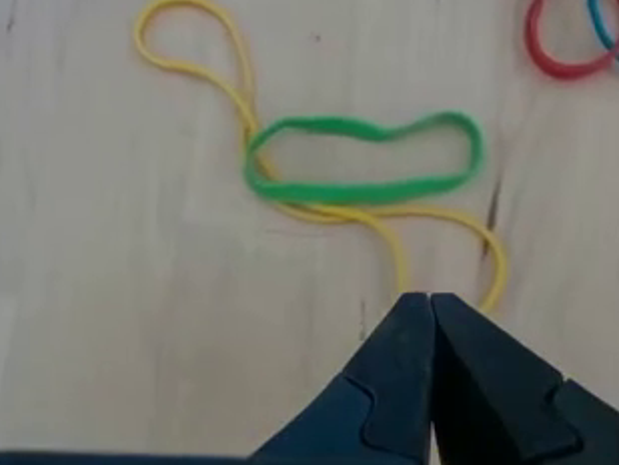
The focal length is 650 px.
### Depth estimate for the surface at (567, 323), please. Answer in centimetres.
It's 19.8 centimetres away.

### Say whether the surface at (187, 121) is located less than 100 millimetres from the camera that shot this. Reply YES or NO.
NO

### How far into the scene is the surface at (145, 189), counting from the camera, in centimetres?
The camera is 20.7 centimetres from the surface at (145, 189).

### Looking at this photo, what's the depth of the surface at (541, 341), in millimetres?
198 millimetres, roughly.

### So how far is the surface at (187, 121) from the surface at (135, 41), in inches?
Close to 1.3 inches.

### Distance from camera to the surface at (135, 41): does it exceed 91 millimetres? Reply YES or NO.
YES

